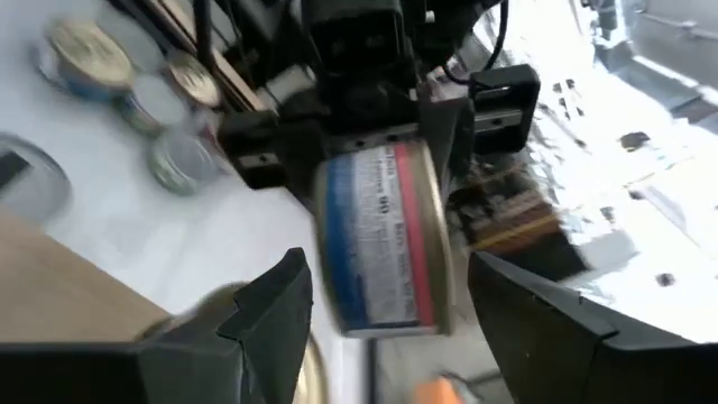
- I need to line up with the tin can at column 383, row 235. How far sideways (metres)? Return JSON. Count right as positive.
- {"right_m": -0.003}
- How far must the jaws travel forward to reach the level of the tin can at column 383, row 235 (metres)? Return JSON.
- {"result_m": 0.023}
